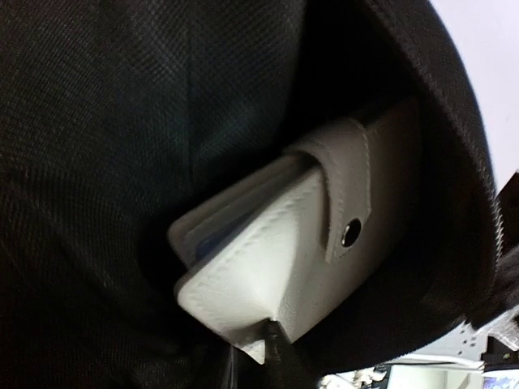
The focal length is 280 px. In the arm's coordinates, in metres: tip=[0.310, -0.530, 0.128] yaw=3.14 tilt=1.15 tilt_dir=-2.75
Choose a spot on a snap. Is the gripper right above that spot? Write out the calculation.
Snap: at (349, 233)
Going straight down, the gripper lands at: (253, 329)
Gap right in the picture ≈ 0.008 m
Gap up in the picture ≈ 0.038 m
Picture right, in the arm's axes = (cos(yaw), sin(yaw)) = (cos(3.14), sin(3.14)) = (-1.000, 0.002)
Picture up, in the arm's axes = (-sin(yaw), cos(yaw)) = (-0.002, -1.000)
Move = gap right * picture right + gap up * picture up = 0.008 * (-1.000, 0.002) + 0.038 * (-0.002, -1.000) = (-0.008, -0.038) m
Goal = tip + move = (0.310, -0.530) + (-0.008, -0.038) = (0.302, -0.568) m
Distance to move = sqrt((-0.008)^2 + (-0.038)^2) = 0.039 m
Lined up (within 0.02 m)? 0.039 >= 0.02, so no
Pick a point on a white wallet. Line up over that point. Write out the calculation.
White wallet: at (284, 267)
Going straight down, the gripper lands at: (253, 329)
Gap right in the picture ≈ -0.011 m (measured in the arm's xy plane; from this camera angle, the point appears right of the landing spot)
Gap up in the picture ≈ 0.032 m
Picture right, in the arm's axes = (cos(yaw), sin(yaw)) = (cos(3.14), sin(3.14)) = (-1.000, 0.002)
Picture up, in the arm's axes = (-sin(yaw), cos(yaw)) = (-0.002, -1.000)
Move = gap right * picture right + gap up * picture up = -0.011 * (-1.000, 0.002) + 0.032 * (-0.002, -1.000) = (0.011, -0.032) m
Goal = tip + move = (0.310, -0.530) + (0.011, -0.032) = (0.321, -0.562) m
Distance to move = sqrt(0.011^2 + (-0.032)^2) = 0.034 m
Lined up before the move (within 0.02 m)? 0.034 >= 0.02, so no
